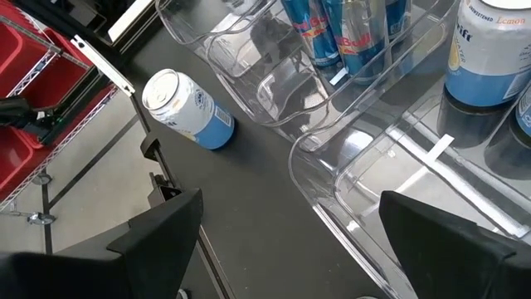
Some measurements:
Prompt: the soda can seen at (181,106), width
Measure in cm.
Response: Approx. 6.0 centimetres.

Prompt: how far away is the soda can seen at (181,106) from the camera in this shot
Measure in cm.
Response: Approx. 31.0 centimetres.

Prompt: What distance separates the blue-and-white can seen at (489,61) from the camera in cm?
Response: Approx. 20.6 centimetres.

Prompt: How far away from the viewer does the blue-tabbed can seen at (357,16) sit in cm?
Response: Approx. 24.0 centimetres.

